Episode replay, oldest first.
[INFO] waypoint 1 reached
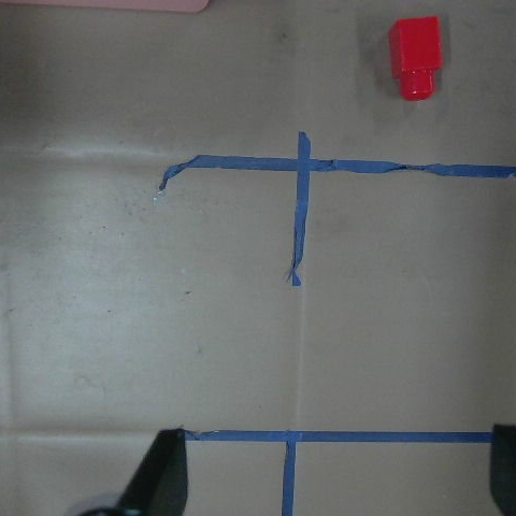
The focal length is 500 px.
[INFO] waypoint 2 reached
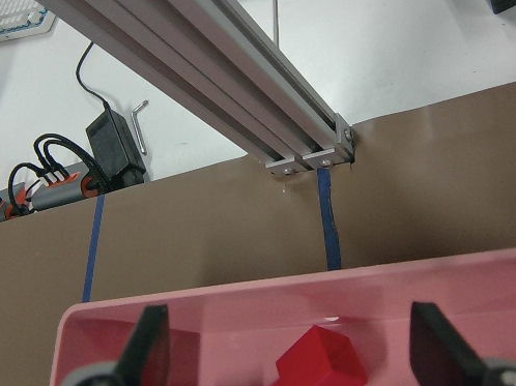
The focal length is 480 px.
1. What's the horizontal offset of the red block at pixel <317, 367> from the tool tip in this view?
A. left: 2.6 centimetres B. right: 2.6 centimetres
B.
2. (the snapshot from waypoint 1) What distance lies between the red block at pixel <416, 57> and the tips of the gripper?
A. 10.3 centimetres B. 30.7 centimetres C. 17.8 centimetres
B.
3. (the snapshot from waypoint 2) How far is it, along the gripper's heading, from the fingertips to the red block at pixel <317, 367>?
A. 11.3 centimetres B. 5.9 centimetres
A.
